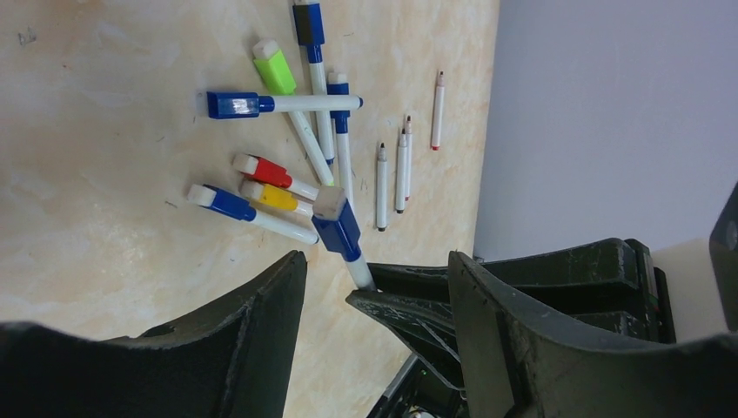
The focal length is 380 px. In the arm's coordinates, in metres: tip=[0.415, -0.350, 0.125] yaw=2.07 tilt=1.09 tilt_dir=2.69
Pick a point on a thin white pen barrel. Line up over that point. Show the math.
Thin white pen barrel: at (298, 117)
Where the gripper would land: (332, 245)
Error right in the picture ~ 0.061 m (measured parallel to the ground, though from here the point appears left of the landing spot)
Error up in the picture ~ 0.045 m
Picture right, in the arm's axes = (cos(yaw), sin(yaw)) = (cos(2.07), sin(2.07)) = (-0.479, 0.878)
Picture up, in the arm's axes = (-sin(yaw), cos(yaw)) = (-0.878, -0.479)
Move = error right * picture right + error up * picture up = 0.061 * (-0.479, 0.878) + 0.045 * (-0.878, -0.479) = (-0.069, 0.032) m
Goal = tip + move = (0.415, -0.350) + (-0.069, 0.032) = (0.346, -0.318) m
Length of the move = sqrt((-0.069)**2 + 0.032**2) = 0.076 m
Lined up before moving (within 0.02 m)? 0.076 >= 0.02, so no
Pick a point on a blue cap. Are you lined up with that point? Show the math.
Blue cap: at (229, 205)
Where the gripper would land: (332, 245)
Error right in the picture ~ 0.002 m
Error up in the picture ~ 0.004 m
Picture right, in the arm's axes = (cos(yaw), sin(yaw)) = (cos(2.07), sin(2.07)) = (-0.479, 0.878)
Picture up, in the arm's axes = (-sin(yaw), cos(yaw)) = (-0.878, -0.479)
Move = error right * picture right + error up * picture up = 0.002 * (-0.479, 0.878) + 0.004 * (-0.878, -0.479) = (-0.004, 0.000) m
Goal = tip + move = (0.415, -0.350) + (-0.004, 0.000) = (0.411, -0.350) m
Length of the move = sqrt((-0.004)**2 + 0.000**2) = 0.004 m
Lined up (within 0.02 m)? 0.004 < 0.02, so yes
